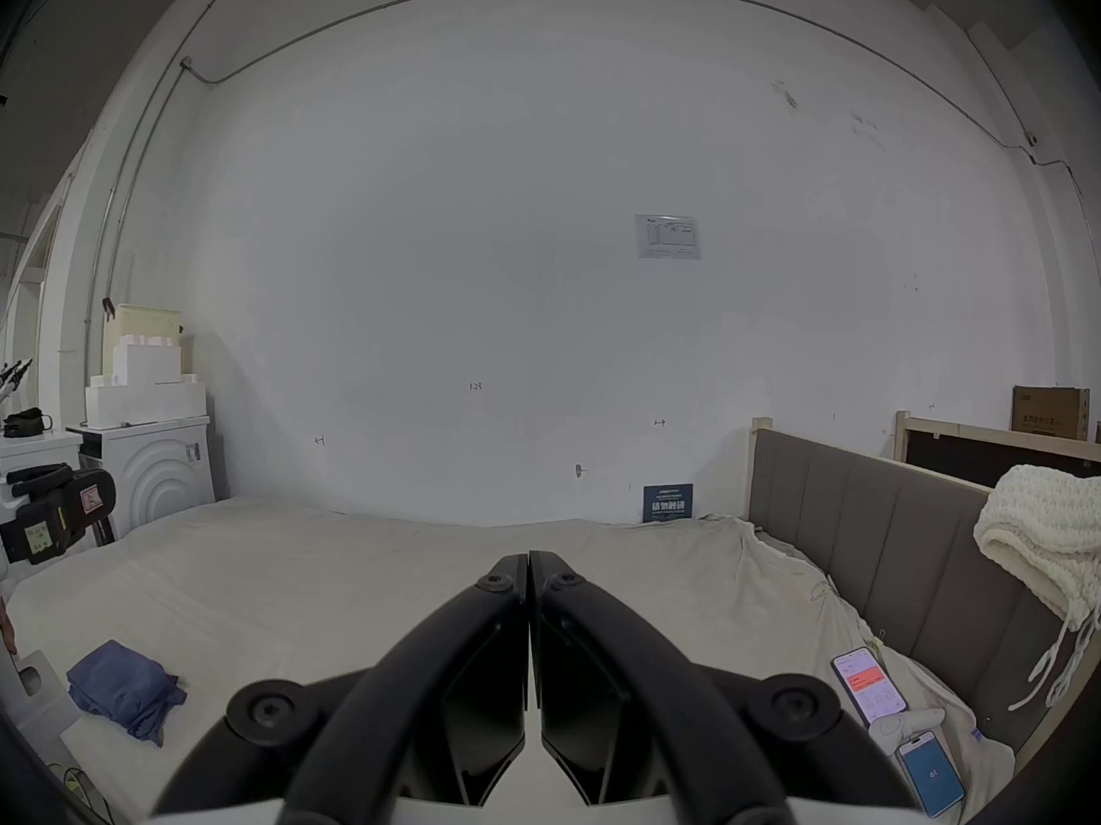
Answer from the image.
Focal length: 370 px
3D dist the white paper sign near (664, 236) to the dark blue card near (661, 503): 92 centimeters
